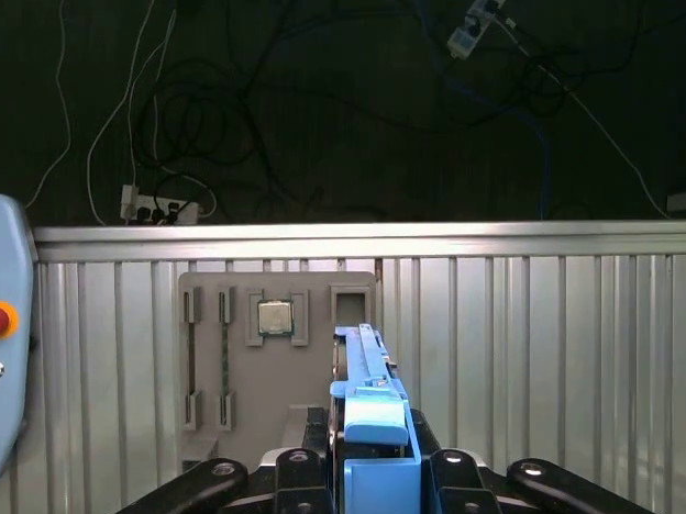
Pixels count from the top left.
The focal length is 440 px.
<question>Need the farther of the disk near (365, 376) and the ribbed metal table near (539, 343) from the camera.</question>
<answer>the ribbed metal table</answer>
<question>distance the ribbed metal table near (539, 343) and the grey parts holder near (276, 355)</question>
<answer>about 285 mm</answer>
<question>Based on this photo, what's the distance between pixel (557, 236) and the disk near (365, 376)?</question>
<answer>about 383 mm</answer>
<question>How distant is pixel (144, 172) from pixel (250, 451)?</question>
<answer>about 1073 mm</answer>
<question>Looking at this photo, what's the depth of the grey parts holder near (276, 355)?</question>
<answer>about 458 mm</answer>
